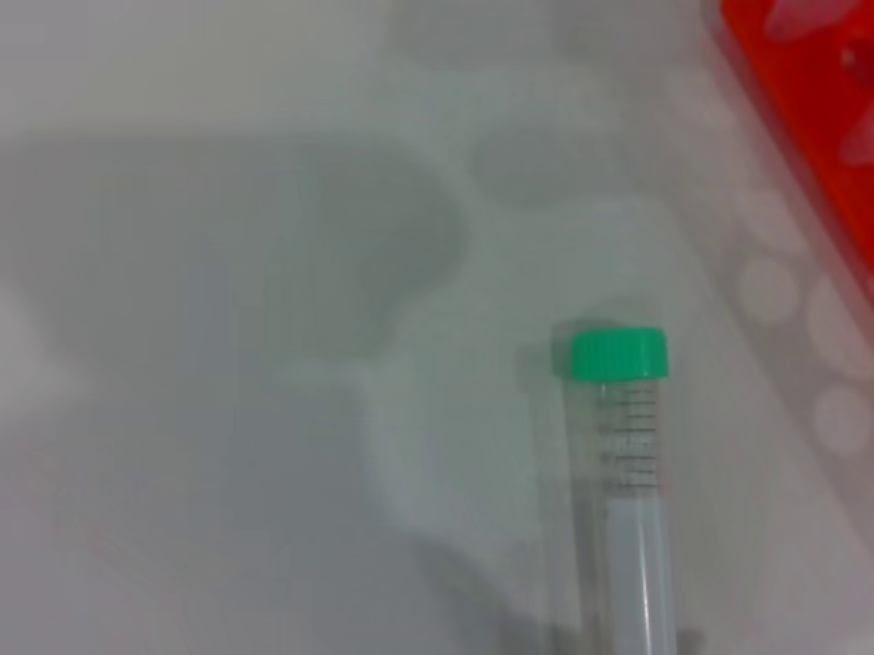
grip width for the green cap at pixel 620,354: 11 mm.
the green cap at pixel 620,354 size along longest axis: 21 mm.
